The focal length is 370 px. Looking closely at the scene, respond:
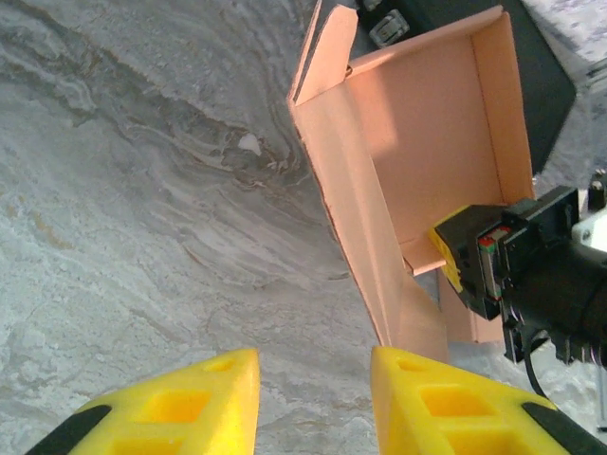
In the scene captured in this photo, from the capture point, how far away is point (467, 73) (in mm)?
262

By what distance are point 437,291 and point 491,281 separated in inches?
8.09

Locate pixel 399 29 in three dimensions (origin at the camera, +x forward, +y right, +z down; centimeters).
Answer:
(38.7, 9.6, -20.8)

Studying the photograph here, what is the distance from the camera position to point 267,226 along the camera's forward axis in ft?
1.08

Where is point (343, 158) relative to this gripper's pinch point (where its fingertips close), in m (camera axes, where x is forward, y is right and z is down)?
(0.097, 0.017, -0.070)

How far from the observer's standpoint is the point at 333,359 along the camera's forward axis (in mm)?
341

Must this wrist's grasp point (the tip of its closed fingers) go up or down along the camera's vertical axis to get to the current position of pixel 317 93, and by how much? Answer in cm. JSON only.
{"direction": "up", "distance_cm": 9.7}

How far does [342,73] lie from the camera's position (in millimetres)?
212

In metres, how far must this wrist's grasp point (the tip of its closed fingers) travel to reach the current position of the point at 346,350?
0.27

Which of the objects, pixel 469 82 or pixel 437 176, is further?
pixel 437 176

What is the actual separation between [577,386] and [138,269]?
59.1 cm

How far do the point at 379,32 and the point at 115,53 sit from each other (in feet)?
0.87

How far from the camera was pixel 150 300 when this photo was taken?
27.6cm

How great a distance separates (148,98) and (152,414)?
0.29 metres

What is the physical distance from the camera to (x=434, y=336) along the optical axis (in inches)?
9.38

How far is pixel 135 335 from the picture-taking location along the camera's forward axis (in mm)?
267

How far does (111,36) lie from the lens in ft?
0.95

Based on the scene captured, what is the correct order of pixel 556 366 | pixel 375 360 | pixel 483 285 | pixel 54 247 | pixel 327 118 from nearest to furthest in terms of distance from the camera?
pixel 375 360 < pixel 327 118 < pixel 483 285 < pixel 54 247 < pixel 556 366

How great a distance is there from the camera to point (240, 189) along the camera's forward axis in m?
0.32

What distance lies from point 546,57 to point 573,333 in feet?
1.47

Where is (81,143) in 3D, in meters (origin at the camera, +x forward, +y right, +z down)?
(0.269, -0.166, -0.062)

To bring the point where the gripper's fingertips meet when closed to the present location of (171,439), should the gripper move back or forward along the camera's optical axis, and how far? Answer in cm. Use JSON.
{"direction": "back", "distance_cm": 3.6}

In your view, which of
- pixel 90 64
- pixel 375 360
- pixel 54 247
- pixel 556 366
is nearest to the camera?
pixel 375 360

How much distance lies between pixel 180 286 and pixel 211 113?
0.490ft

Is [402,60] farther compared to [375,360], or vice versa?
[402,60]

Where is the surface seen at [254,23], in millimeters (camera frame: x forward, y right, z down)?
(355, -51, -197)

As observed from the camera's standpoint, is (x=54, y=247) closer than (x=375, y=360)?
No
